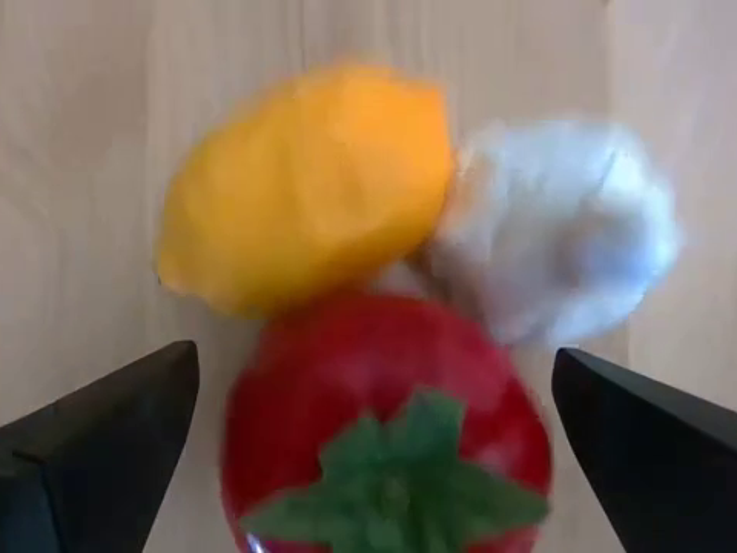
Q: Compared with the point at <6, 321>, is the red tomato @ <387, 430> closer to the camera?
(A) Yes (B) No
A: (A) Yes
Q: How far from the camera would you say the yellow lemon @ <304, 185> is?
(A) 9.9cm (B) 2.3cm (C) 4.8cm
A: (A) 9.9cm
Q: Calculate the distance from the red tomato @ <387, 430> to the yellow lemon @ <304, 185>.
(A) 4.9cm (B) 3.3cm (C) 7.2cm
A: (A) 4.9cm
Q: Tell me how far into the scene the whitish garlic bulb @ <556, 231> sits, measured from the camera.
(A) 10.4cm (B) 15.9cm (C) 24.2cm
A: (A) 10.4cm
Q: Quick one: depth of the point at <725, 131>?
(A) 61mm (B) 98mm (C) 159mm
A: (C) 159mm
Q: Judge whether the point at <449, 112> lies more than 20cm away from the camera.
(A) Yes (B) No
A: (B) No
